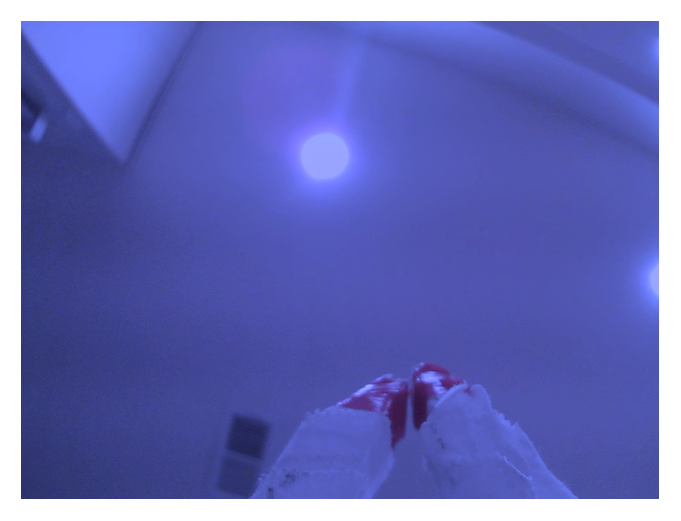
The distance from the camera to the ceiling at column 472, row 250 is 116.4 centimetres.
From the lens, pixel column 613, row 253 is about 118.0 centimetres away.
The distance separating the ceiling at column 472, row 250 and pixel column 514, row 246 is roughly 10.1 centimetres.
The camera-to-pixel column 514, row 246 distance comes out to 117.2 centimetres.
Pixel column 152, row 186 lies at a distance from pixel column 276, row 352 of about 46.4 centimetres.
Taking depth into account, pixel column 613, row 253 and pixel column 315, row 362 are 74.8 centimetres apart.
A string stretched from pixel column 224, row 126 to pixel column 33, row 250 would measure 55.8 centimetres.
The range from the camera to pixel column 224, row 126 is 119.0 centimetres.
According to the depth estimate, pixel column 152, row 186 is 115.7 centimetres from the camera.
